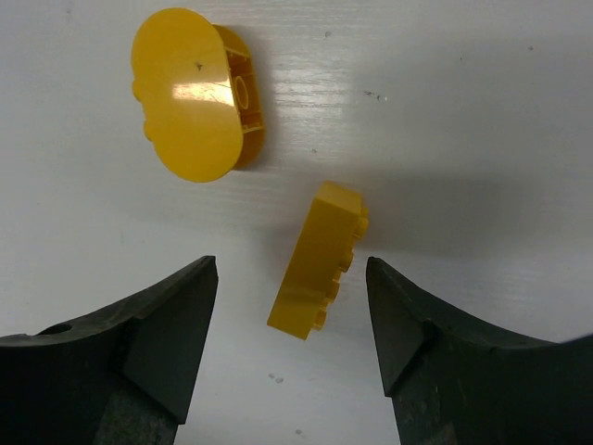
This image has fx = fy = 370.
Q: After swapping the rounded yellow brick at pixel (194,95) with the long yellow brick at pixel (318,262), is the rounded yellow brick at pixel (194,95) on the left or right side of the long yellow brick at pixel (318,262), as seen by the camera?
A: Right
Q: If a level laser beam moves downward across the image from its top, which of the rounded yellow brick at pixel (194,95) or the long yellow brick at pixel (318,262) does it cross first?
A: The rounded yellow brick
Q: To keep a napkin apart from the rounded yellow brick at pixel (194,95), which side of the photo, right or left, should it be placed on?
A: Right
